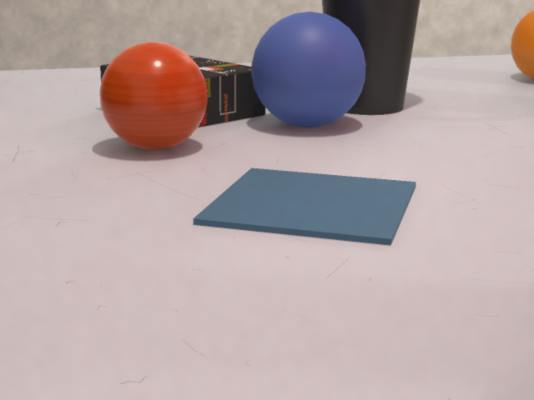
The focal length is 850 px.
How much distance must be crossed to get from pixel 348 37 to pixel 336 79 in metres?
0.028

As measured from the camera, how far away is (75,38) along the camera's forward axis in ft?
10.128

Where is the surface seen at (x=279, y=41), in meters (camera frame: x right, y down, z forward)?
(0.007, -0.089, 0.481)

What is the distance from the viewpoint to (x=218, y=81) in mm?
512

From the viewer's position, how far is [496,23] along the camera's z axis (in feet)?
10.577

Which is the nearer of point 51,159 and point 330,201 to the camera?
point 330,201

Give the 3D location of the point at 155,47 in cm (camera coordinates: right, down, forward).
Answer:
(-5.7, -7.8, 43.7)

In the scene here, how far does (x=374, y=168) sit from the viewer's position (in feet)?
1.399

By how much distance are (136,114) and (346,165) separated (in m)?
0.109

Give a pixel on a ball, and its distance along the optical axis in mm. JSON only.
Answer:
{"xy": [309, 69], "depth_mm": 474}

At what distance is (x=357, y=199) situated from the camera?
0.369 m

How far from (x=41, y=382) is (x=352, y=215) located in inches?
6.35

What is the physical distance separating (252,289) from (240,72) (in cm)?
26.4

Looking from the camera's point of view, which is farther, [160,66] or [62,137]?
[62,137]

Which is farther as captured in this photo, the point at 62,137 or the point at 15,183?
the point at 62,137

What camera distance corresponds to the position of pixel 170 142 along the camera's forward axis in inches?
17.52

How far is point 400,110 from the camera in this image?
55.9 cm

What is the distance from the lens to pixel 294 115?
49.1cm
